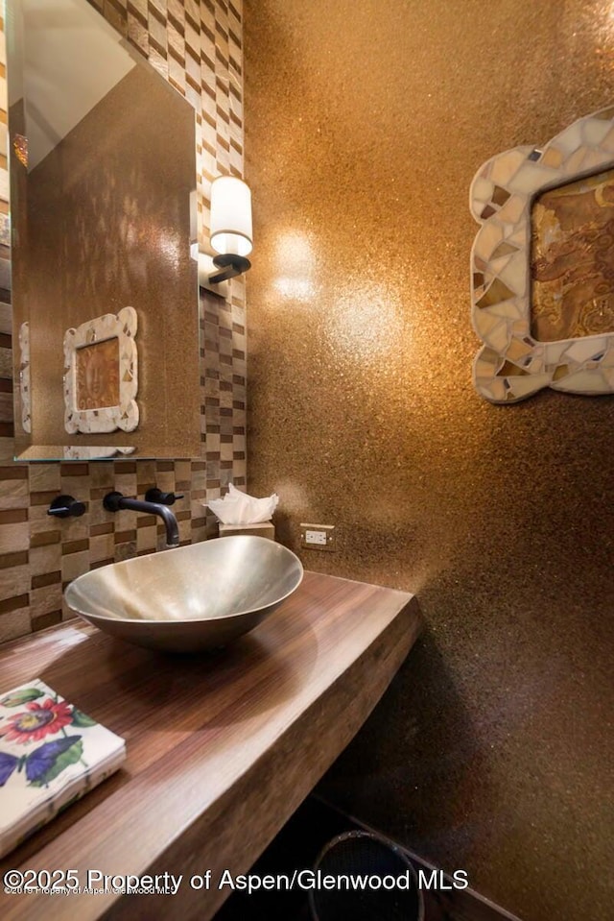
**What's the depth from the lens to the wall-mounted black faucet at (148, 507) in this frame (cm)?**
Around 80 cm

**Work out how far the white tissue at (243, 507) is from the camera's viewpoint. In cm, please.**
Around 104 cm

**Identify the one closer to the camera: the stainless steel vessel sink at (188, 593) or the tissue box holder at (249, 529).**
The stainless steel vessel sink

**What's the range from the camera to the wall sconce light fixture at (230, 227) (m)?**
Around 1.01 m

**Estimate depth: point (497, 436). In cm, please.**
Around 84 cm

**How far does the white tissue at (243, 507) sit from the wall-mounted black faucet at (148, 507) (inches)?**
Around 11 in

